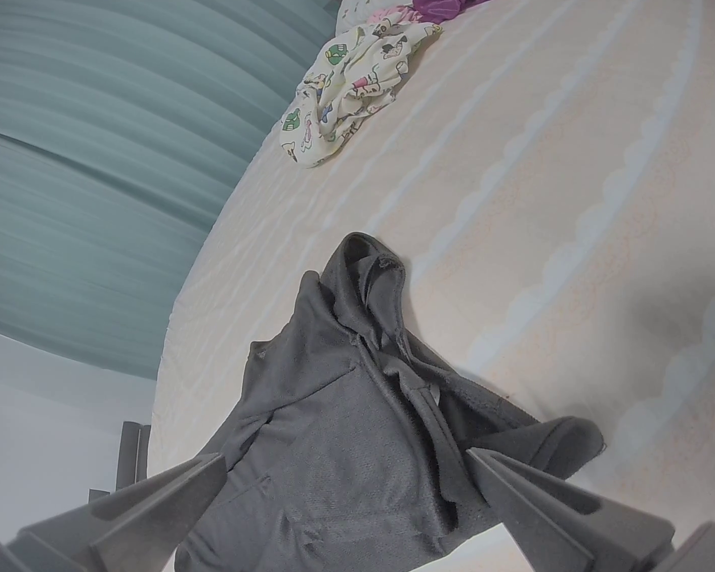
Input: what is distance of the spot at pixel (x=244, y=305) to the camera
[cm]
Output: Roughly 40.7cm from the viewpoint.
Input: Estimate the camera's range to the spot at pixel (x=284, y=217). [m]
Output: Looks like 0.421m.
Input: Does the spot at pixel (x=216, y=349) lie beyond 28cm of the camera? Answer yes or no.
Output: yes
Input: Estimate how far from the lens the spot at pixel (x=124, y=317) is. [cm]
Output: It's 153.1cm away.
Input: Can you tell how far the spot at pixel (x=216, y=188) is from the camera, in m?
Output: 1.413m.
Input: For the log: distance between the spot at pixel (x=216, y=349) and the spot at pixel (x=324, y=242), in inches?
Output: My estimate is 12.3in.
